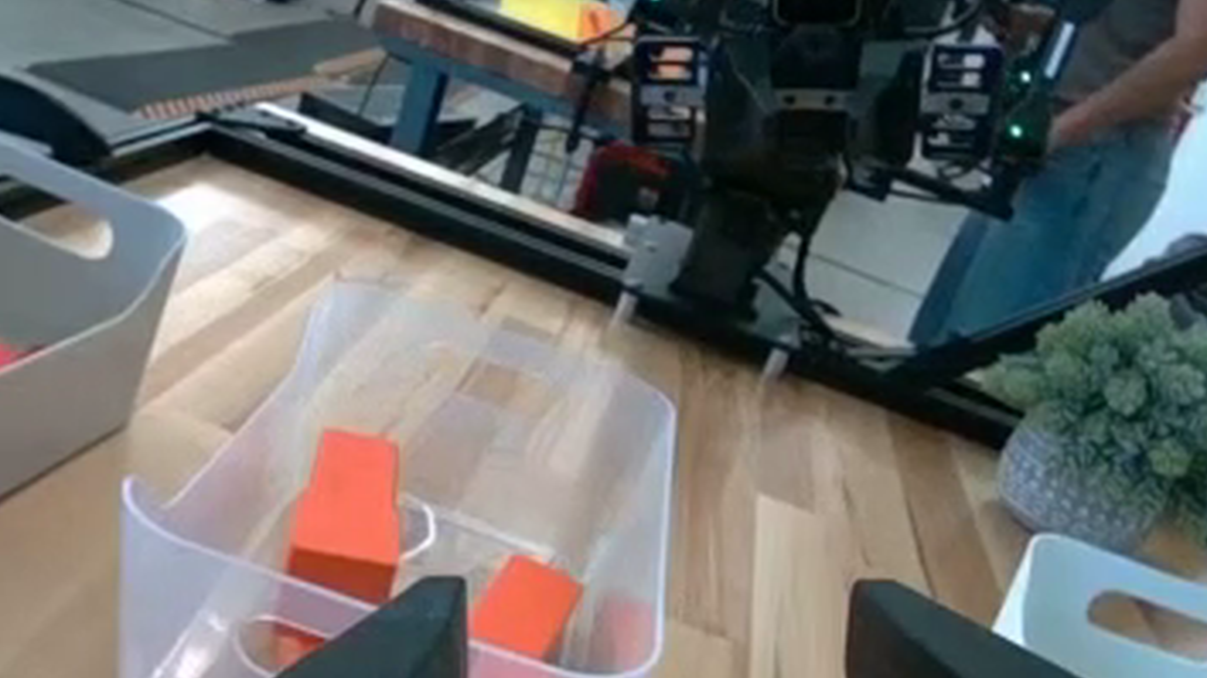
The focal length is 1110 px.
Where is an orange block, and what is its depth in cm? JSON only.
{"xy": [346, 529], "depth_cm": 30.7}
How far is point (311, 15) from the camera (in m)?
4.015
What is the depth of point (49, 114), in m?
0.609
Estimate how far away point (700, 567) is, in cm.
48.2
